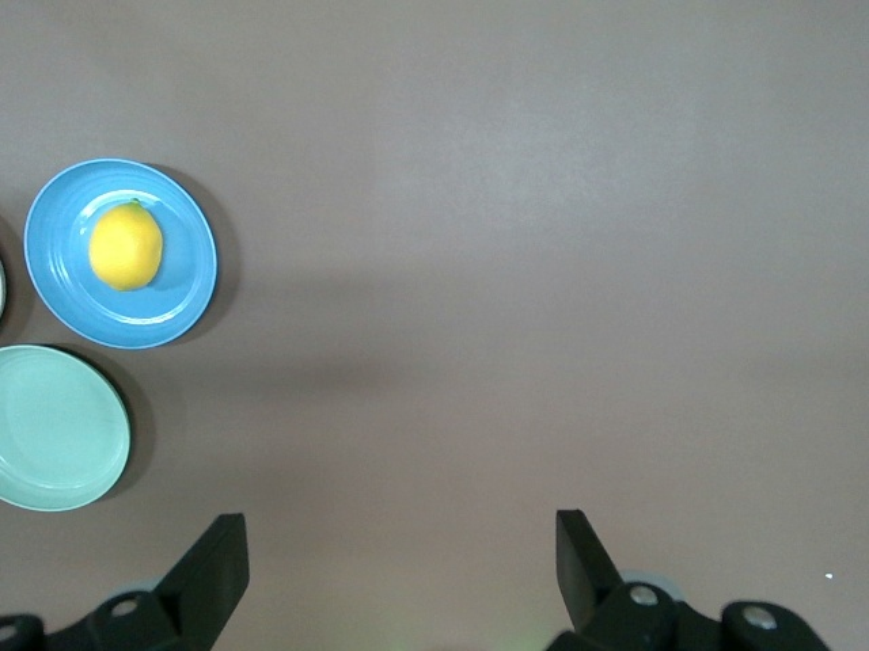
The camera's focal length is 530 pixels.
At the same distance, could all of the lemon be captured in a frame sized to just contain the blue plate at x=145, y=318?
yes
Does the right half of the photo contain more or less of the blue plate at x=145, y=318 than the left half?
less
